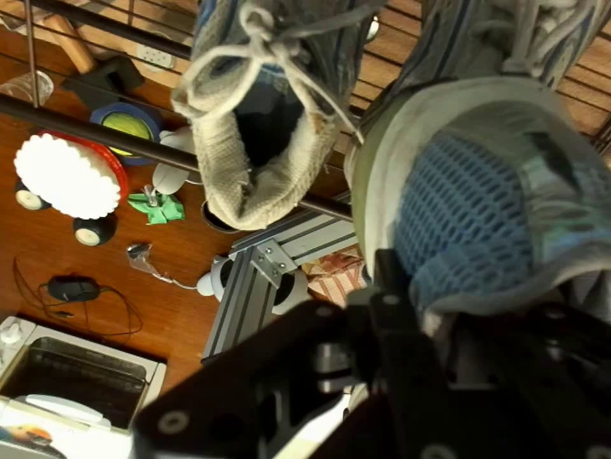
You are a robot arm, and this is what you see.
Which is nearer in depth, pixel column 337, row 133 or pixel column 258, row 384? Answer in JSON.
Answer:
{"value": "pixel column 258, row 384"}
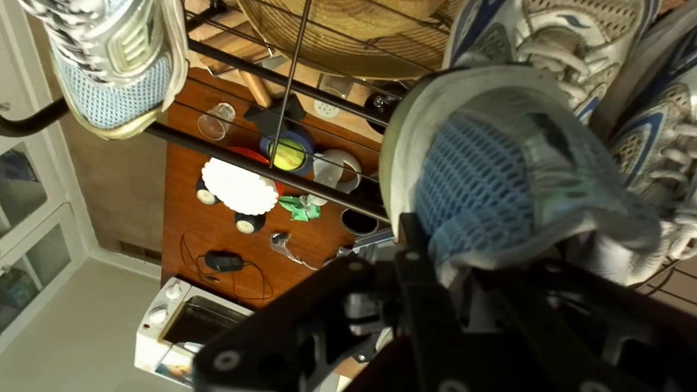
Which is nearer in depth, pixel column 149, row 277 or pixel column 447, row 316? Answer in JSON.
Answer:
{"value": "pixel column 447, row 316"}
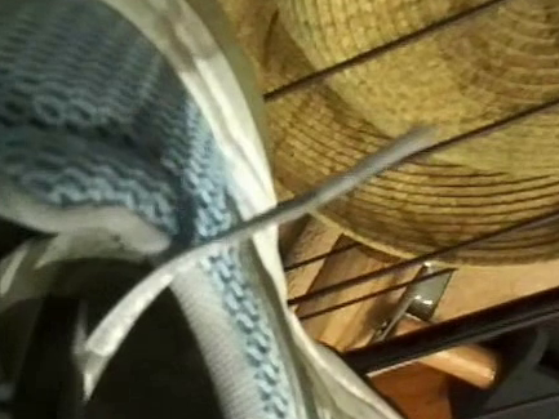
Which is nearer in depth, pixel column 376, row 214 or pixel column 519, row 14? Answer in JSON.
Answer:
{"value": "pixel column 519, row 14"}
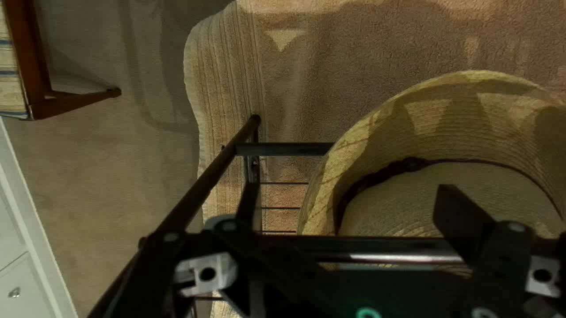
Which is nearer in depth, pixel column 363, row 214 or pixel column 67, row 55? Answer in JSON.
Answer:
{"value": "pixel column 363, row 214"}
